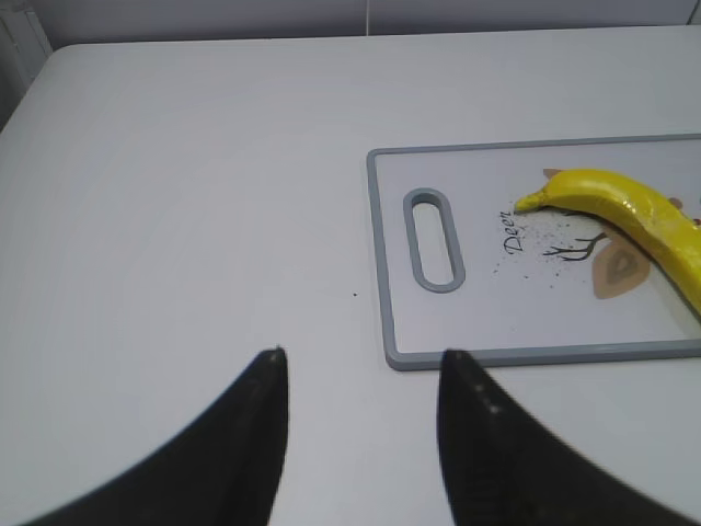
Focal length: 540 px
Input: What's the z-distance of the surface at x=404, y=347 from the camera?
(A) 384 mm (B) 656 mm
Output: (A) 384 mm
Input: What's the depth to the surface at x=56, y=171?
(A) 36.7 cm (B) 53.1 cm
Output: (B) 53.1 cm
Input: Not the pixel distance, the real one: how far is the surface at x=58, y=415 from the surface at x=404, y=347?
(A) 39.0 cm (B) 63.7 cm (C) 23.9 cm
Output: (C) 23.9 cm
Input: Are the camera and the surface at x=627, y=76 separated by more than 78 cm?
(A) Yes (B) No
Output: (B) No
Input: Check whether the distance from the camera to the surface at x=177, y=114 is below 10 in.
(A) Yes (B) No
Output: (B) No
